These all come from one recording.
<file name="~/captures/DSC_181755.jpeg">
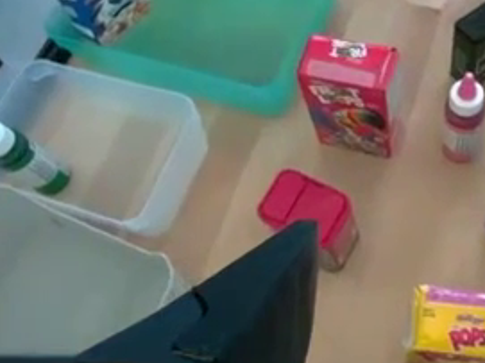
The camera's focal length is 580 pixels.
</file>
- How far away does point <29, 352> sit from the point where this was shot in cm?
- 55.0 centimeters.
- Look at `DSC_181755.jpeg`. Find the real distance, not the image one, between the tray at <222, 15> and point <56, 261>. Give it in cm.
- 30.4 centimeters.
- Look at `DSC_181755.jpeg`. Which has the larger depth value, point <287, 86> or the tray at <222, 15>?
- The tray at <222, 15>.
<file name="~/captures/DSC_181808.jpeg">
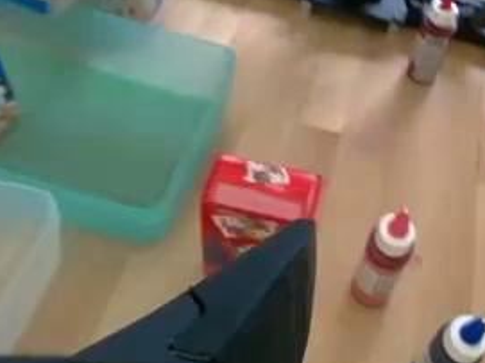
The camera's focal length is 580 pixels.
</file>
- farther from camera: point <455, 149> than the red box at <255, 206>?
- Yes.
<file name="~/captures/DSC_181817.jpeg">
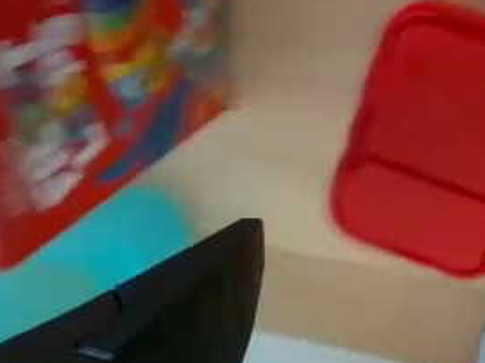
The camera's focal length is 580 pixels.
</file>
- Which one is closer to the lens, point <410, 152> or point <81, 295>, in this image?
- Point <410, 152>.
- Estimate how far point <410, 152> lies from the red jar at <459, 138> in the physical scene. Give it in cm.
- 1.2 centimeters.
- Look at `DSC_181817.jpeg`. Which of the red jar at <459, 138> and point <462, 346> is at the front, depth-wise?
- The red jar at <459, 138>.
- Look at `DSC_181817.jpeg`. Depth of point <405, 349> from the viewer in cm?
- 25.9 centimeters.
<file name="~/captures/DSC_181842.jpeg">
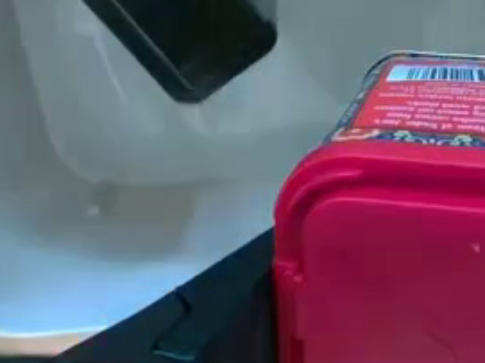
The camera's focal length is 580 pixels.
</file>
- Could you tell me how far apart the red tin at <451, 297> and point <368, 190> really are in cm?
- 1.8 centimeters.
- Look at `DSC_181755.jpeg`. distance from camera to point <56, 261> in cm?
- 57.8 centimeters.
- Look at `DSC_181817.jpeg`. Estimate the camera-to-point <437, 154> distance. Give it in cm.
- 13.2 centimeters.
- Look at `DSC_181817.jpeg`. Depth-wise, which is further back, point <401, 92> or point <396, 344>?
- Point <396, 344>.
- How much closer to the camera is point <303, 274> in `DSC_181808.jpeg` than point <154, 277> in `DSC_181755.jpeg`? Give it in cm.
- 45.5 centimeters.
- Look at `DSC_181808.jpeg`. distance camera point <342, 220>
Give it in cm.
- 51.6 centimeters.
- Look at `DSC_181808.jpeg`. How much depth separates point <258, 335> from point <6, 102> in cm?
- 47.0 centimeters.
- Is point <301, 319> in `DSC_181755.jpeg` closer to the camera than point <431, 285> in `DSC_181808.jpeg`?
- Yes.
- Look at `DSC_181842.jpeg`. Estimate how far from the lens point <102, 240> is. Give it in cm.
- 24.7 centimeters.
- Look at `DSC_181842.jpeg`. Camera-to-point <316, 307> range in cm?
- 7.8 centimeters.
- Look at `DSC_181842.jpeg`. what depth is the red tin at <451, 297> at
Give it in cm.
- 7.1 centimeters.
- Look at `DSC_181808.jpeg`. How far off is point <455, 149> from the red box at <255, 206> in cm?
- 28.5 centimeters.
